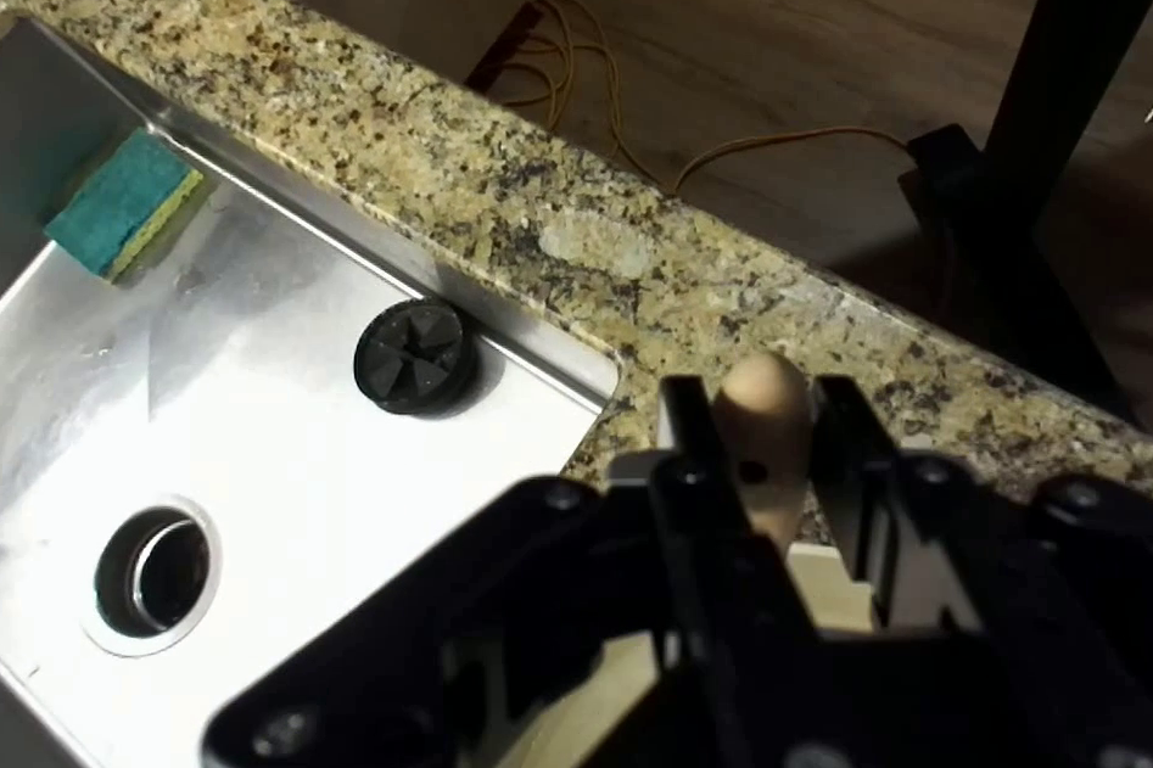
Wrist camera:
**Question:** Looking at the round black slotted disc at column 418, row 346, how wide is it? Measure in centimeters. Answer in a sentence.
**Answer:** That'd be about 8.5 cm.

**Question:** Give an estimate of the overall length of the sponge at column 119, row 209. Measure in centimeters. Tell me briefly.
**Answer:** 11.0 cm or so.

